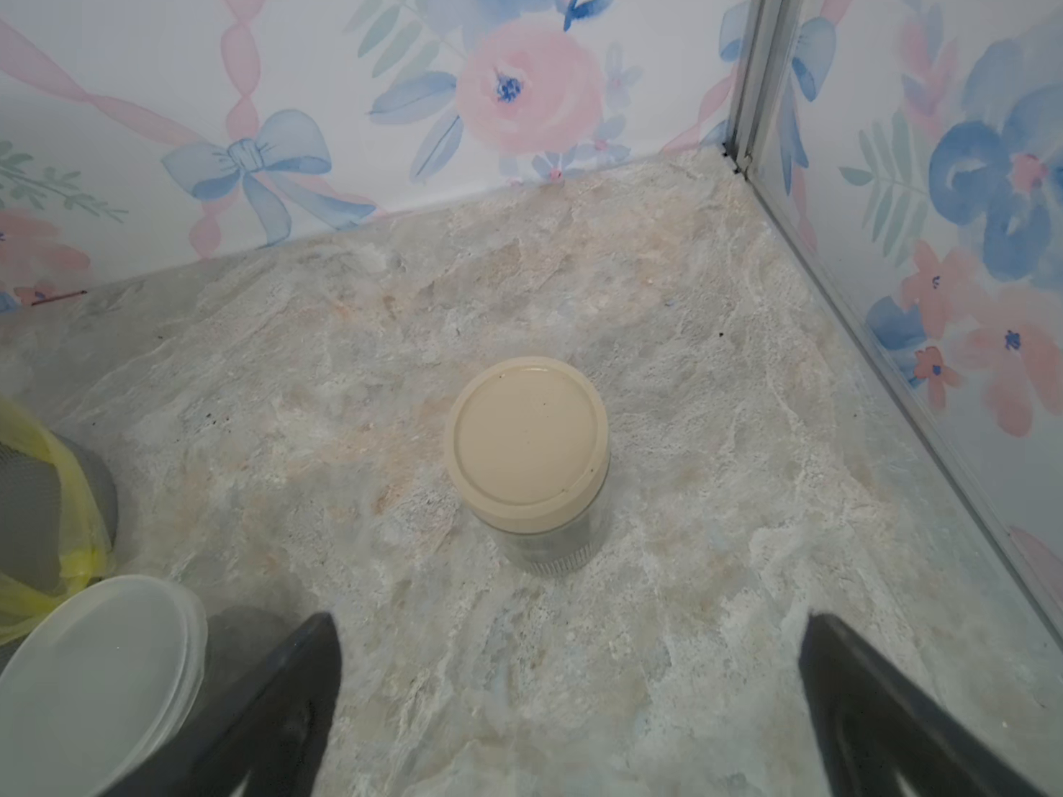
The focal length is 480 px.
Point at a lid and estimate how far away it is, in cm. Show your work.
Location: (527, 417)
Opposite edges: (524, 357), (529, 533)
Size in the image = √((529 - 524)² + (533 - 357)²) = 176 px
Physical size ≈ 8.3 cm
Depth = focal length · physical size / size in the image = 480 · 8.3 / 176 = 22.6 cm
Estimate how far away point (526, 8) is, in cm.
42.7
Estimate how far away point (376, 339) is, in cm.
43.0
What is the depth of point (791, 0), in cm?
42.7
